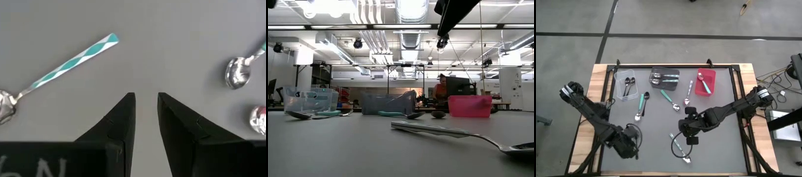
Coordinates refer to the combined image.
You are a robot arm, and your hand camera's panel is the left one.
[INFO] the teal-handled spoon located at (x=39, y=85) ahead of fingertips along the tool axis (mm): 116
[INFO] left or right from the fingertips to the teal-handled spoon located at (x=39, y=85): left
